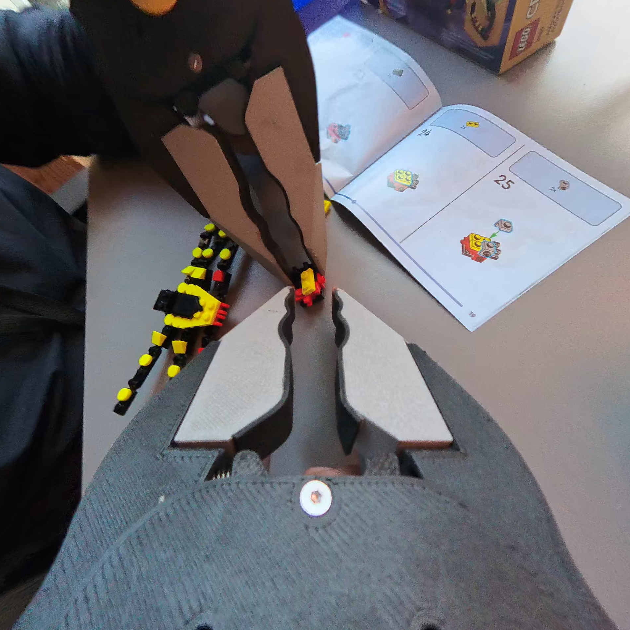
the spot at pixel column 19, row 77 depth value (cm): 25.1
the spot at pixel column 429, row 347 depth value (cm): 14.2
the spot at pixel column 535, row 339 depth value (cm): 12.8
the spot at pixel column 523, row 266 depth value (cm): 14.0
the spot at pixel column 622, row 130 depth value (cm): 14.7
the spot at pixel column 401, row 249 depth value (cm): 16.3
